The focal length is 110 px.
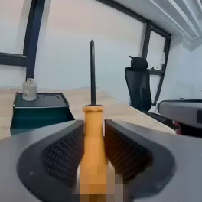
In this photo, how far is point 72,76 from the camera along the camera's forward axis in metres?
1.256

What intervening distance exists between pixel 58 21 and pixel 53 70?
0.501m

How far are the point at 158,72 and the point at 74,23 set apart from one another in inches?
78.81

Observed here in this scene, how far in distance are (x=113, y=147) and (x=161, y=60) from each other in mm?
2687

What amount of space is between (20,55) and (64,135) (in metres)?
1.081

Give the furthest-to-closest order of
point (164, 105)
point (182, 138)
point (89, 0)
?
point (89, 0) > point (164, 105) > point (182, 138)

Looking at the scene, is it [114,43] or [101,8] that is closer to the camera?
[101,8]

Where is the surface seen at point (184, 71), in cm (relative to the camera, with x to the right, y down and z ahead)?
(216.6, -62.5, 260.2)

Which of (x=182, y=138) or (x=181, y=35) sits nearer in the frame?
(x=182, y=138)

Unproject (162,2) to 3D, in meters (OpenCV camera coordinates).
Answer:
(0.946, -1.328, 1.170)

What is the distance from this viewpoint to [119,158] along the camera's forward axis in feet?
0.339

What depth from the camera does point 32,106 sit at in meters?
0.441

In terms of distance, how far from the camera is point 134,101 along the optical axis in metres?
1.240

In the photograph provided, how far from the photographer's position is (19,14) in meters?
0.662

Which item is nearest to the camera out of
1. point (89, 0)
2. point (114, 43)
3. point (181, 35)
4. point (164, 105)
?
point (164, 105)

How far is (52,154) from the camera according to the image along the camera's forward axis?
0.241ft

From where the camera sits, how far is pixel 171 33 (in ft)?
6.470

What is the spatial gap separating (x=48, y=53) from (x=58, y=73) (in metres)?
0.238

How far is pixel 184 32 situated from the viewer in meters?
1.945

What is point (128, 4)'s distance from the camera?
110.3 cm

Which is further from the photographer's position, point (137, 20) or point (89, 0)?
point (137, 20)

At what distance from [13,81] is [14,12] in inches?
24.92

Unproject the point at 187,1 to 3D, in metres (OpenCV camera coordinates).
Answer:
(1.308, -1.289, 1.038)
